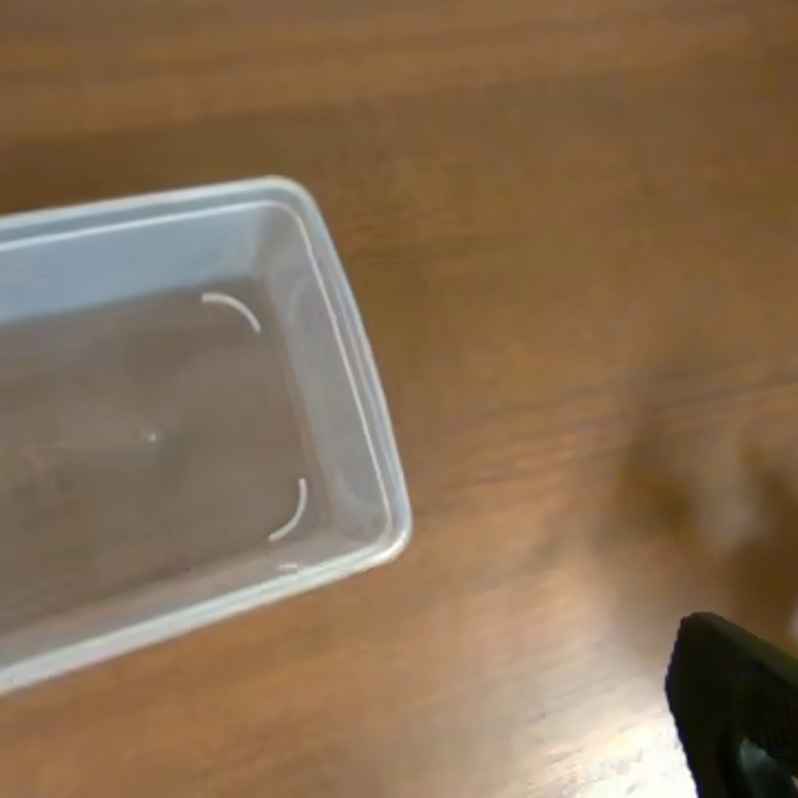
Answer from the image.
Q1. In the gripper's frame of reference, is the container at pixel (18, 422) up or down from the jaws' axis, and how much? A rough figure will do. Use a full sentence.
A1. The gripper's vertical error to the container at pixel (18, 422), expressed in its own frame, is 11 cm down.

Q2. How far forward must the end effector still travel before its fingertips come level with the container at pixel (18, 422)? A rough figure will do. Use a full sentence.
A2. To be level with the container, the gripper must still advance 27 cm.

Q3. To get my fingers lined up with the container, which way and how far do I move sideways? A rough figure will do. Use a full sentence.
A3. Relative to the jaws, the side-to-side position of the container is 17 cm to the left.

